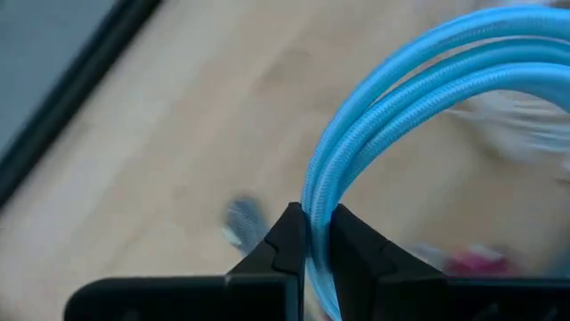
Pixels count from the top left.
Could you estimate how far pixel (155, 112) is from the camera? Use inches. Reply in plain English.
Relative to the camera, pixel (155, 112) sits at a depth of 10.6 inches.
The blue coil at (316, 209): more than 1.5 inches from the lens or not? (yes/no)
Yes
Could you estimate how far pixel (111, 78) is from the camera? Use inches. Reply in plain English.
In camera coordinates, pixel (111, 78) has a depth of 10.6 inches.
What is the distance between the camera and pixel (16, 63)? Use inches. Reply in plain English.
Pixel (16, 63) appears at a camera distance of 10.7 inches.
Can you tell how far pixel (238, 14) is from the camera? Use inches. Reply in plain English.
In camera coordinates, pixel (238, 14) has a depth of 10.2 inches.
